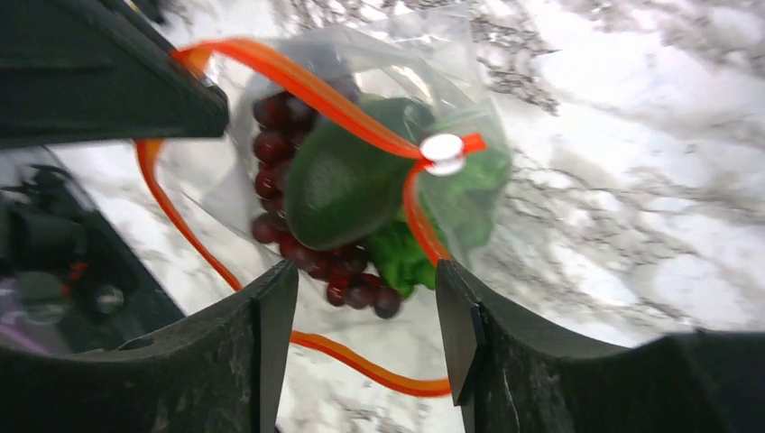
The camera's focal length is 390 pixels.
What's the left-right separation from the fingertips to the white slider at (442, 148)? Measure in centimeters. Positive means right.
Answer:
+2.9
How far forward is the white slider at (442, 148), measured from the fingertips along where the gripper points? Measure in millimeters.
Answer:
36
